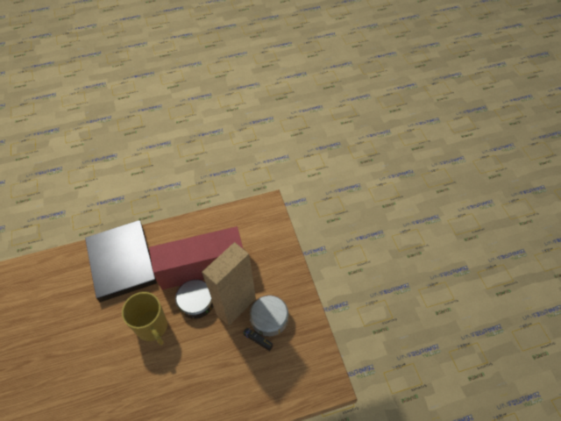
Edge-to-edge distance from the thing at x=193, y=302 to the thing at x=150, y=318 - 3.1 centimeters
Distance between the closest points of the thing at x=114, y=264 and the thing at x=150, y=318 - 5.9 centimeters
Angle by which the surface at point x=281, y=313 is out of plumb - 88 deg
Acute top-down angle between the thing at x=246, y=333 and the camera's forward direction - 56 deg
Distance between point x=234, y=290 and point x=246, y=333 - 12.0 centimeters
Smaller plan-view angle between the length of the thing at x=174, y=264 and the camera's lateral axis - 15 deg
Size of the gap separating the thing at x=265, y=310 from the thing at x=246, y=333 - 0.7 centimeters
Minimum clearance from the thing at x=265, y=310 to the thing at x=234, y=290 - 1.3 centimeters
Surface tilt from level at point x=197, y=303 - 0 deg
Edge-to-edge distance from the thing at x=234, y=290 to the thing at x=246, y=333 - 3.8 centimeters
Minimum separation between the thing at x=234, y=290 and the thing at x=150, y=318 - 10.6 centimeters
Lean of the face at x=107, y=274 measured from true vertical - 90 deg
